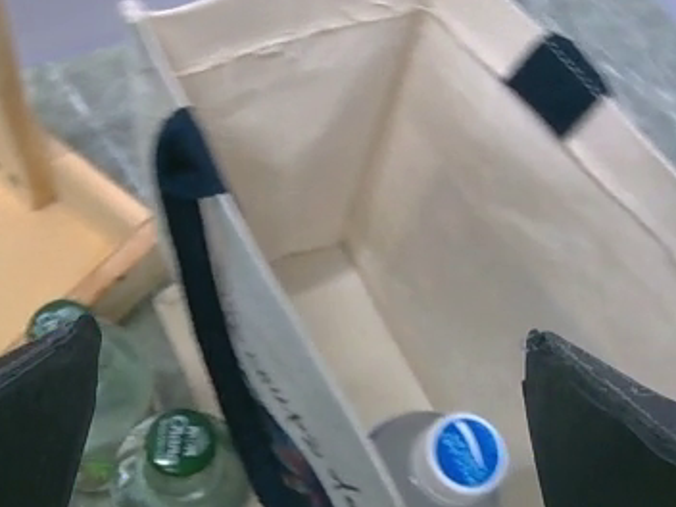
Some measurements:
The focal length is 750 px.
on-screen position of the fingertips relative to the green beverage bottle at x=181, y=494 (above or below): above
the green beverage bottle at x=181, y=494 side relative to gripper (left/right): left
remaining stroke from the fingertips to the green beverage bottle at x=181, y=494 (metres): 0.036
